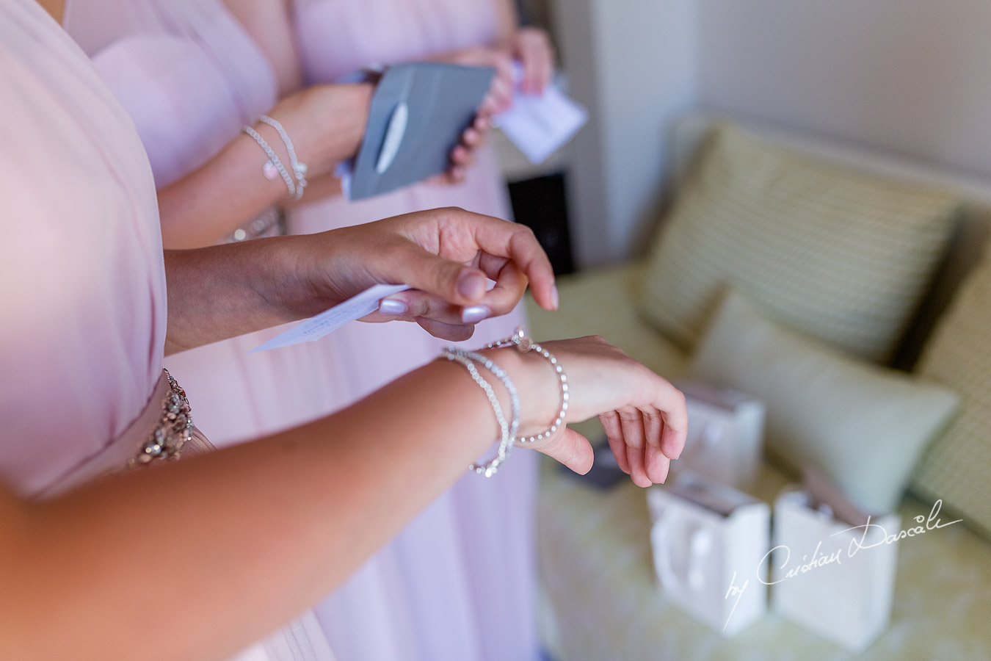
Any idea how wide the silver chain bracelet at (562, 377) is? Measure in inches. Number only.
2.2

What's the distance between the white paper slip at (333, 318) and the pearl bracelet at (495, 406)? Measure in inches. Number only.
3.5

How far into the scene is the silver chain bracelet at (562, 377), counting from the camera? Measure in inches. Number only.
21.4

